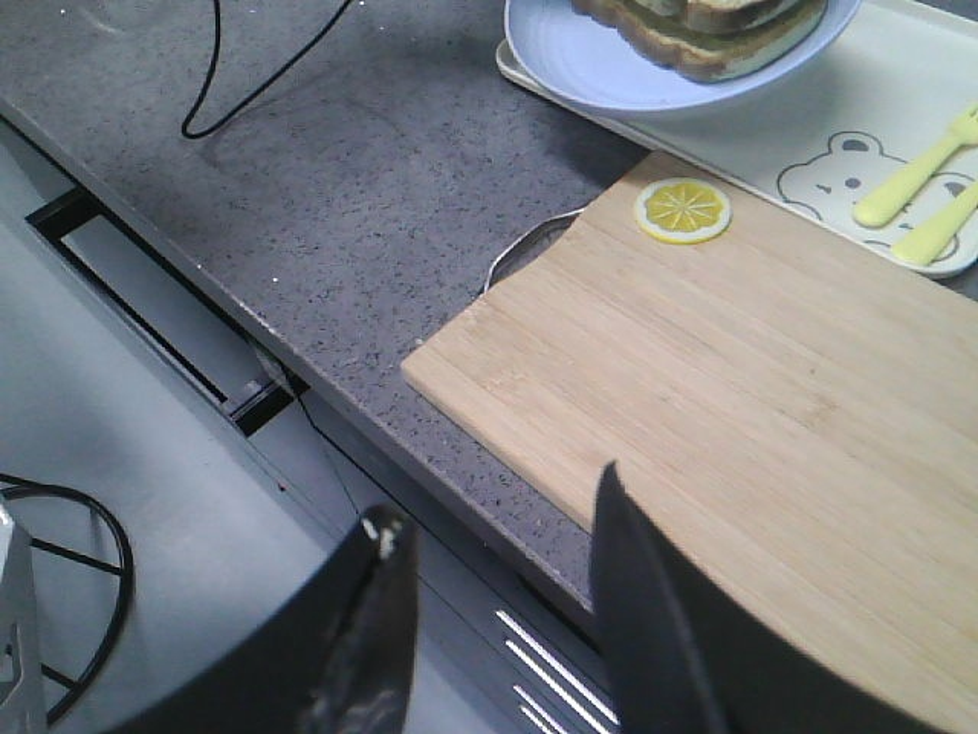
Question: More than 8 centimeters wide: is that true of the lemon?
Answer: no

